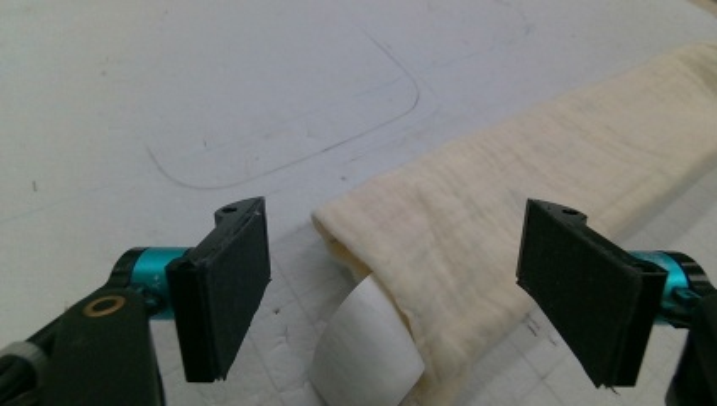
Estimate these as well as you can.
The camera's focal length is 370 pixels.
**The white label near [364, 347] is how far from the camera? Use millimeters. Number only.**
105

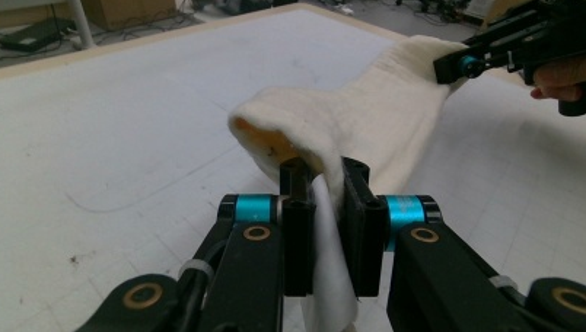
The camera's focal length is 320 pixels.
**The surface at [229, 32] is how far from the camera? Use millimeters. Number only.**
455

